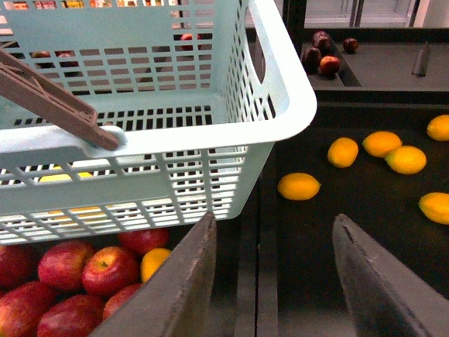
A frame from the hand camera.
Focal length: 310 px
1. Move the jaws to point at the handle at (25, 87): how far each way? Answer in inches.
left 4.3; up 1.1
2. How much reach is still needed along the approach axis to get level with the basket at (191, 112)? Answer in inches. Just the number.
13.5
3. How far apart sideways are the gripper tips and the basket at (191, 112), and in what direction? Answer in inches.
left 3.6
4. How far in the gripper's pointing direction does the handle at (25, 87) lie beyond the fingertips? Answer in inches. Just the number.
2.3
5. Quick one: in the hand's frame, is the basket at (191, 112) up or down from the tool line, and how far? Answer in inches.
down 4.0
